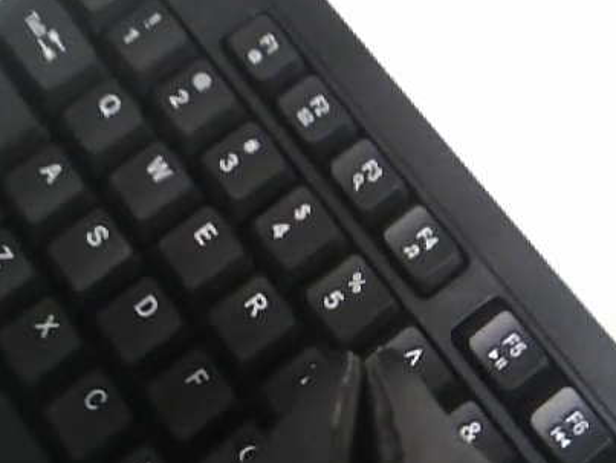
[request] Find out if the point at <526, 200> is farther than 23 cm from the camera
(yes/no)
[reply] No.
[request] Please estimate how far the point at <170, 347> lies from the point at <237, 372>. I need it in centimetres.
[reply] 1.5
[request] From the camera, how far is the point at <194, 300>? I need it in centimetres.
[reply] 16.4
